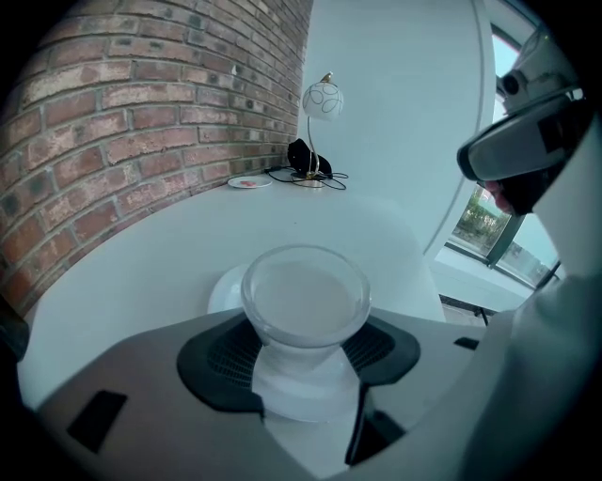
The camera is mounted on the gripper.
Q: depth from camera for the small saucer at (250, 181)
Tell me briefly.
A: 46.5 cm, roughly.
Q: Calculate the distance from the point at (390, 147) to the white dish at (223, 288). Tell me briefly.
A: Somewhere around 90.4 cm.
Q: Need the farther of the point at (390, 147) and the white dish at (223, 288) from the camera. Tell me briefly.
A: Looks like the point at (390, 147).
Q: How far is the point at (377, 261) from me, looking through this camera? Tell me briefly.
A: The point at (377, 261) sits about 20.9 cm away.
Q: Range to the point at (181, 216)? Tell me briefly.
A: Depth: 25.8 cm.
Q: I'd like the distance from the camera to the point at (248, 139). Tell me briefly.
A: 46.3 cm.
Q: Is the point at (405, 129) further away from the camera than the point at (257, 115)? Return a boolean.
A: true
